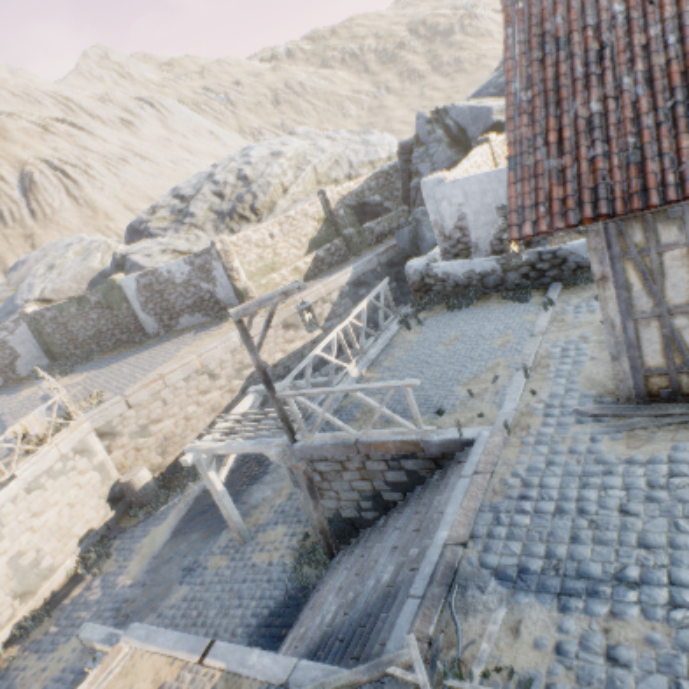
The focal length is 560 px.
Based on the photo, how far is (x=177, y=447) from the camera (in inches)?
788

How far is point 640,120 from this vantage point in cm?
741

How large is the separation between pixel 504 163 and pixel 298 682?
1892 cm

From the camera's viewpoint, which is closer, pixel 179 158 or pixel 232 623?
pixel 232 623

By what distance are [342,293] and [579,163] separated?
16.4m

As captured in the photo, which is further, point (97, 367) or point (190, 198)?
point (190, 198)

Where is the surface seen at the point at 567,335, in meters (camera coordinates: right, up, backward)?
(4.43, 0.15, -11.35)

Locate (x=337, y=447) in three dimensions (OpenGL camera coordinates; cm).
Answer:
(-15, -201, -1069)

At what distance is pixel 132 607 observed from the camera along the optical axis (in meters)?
13.7

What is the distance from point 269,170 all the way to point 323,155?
4091 mm

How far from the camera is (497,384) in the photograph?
34.6ft

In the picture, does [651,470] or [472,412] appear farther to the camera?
[472,412]

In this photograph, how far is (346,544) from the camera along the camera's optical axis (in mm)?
12121

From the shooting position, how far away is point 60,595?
1533 cm

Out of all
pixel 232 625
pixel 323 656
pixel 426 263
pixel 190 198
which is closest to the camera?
pixel 323 656

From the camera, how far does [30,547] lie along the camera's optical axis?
15.4m

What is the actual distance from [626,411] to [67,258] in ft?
104

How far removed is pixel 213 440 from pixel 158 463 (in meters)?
7.21

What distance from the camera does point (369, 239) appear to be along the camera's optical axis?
2740 cm

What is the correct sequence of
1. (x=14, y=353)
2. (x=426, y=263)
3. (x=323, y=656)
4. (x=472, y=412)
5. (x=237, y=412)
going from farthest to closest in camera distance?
(x=14, y=353) > (x=426, y=263) > (x=237, y=412) > (x=472, y=412) > (x=323, y=656)

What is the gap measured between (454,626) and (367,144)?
111 feet

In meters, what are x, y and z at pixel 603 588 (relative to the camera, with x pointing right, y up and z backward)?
(2.70, -2.56, -5.79)

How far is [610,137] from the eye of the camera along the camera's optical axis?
7.55 meters
